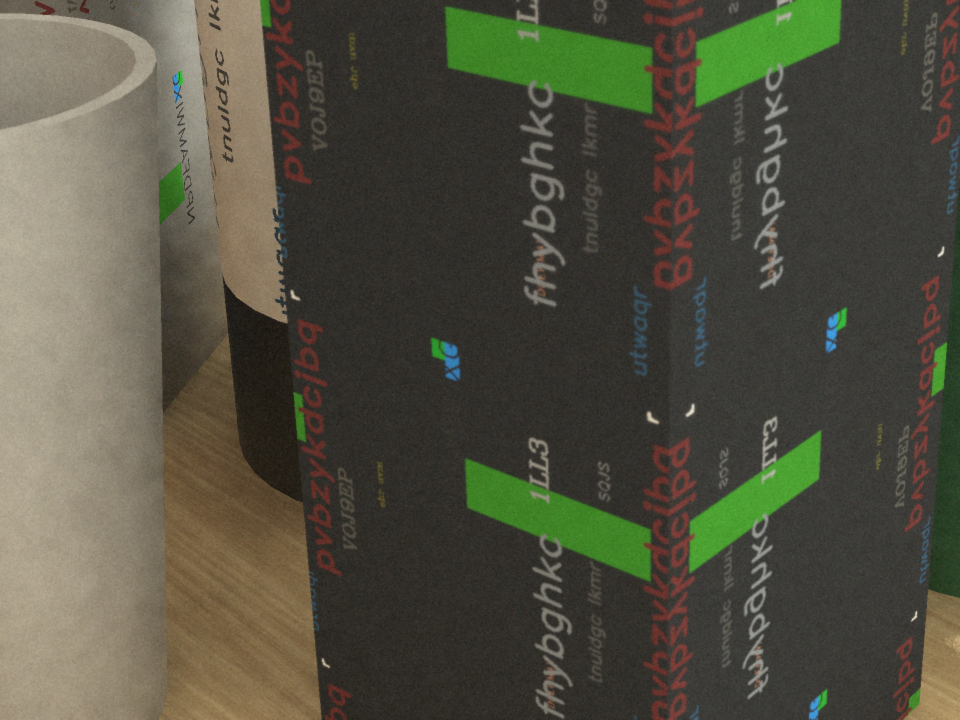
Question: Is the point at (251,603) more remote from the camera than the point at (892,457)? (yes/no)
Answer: yes

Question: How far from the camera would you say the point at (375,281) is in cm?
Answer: 26.7

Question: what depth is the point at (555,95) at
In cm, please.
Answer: 23.3

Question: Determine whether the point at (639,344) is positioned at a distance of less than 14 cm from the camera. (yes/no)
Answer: no

